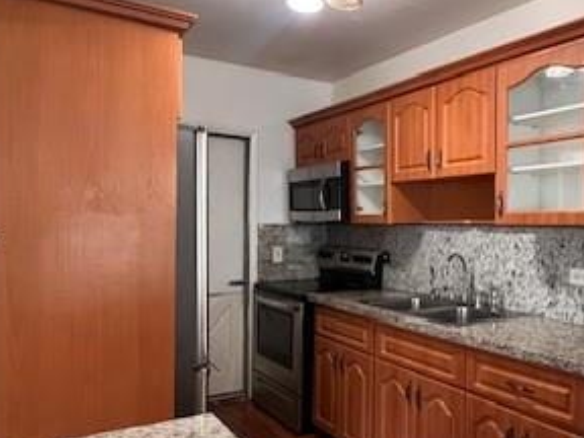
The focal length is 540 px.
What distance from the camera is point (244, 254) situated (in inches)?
150

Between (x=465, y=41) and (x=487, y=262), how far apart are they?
48.5 inches

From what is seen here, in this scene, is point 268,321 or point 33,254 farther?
point 268,321

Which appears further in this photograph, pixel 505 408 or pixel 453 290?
pixel 453 290

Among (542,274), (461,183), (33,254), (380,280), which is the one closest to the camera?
(33,254)

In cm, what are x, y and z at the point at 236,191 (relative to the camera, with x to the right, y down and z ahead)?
(-36, -18, 388)

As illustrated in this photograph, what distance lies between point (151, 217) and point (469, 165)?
147 cm

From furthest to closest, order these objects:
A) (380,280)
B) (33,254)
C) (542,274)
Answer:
(380,280), (542,274), (33,254)

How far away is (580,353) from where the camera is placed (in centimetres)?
174

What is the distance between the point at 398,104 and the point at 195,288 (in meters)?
1.53

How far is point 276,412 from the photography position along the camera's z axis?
11.1ft

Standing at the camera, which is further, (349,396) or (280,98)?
(280,98)

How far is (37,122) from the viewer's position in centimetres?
171

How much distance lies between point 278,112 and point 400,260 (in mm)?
1429

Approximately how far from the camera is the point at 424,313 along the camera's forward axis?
2.74 metres

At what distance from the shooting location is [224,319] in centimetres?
381

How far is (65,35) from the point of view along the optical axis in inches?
69.2

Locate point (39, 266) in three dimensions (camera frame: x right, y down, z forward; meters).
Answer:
(-0.72, 0.15, 1.70)

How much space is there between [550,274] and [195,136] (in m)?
1.71

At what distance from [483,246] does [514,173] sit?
622mm

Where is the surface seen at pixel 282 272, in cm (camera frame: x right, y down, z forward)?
(-4, 40, 399)

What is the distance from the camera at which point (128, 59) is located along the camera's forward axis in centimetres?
184

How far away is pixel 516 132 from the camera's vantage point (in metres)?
2.28
